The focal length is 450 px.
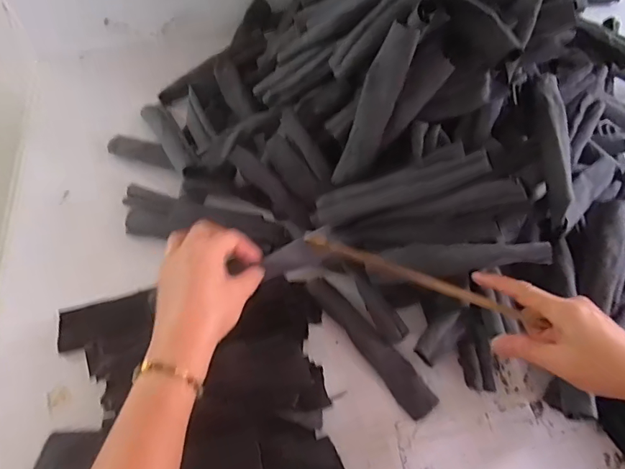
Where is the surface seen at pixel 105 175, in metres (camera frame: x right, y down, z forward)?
(-0.284, -0.082, 0.623)

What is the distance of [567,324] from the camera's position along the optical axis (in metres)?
0.386

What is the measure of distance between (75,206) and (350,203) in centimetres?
36.2

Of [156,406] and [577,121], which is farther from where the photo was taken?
[577,121]

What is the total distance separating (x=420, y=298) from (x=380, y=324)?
0.060 m

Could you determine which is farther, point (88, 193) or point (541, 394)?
point (88, 193)

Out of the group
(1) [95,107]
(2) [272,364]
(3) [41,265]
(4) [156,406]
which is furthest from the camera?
(1) [95,107]

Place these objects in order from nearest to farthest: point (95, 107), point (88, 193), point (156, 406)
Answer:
point (156, 406)
point (88, 193)
point (95, 107)

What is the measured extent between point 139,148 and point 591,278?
1.932 ft

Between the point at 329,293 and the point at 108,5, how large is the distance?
23.21 inches

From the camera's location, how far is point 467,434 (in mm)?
473

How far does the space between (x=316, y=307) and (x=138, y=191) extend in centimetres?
28.4

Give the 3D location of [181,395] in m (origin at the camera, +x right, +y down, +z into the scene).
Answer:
(-0.095, 0.116, 0.334)

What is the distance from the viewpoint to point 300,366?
48.2 cm

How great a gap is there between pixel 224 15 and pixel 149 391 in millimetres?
628

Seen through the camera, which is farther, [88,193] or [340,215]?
[88,193]

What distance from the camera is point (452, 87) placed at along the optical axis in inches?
18.93

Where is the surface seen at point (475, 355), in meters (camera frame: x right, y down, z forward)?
(0.177, 0.131, 0.494)

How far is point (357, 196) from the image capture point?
1.632ft

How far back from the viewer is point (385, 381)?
494 mm

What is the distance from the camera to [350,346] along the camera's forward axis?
0.518m

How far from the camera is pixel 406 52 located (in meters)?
0.434

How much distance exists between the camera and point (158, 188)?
0.609 metres
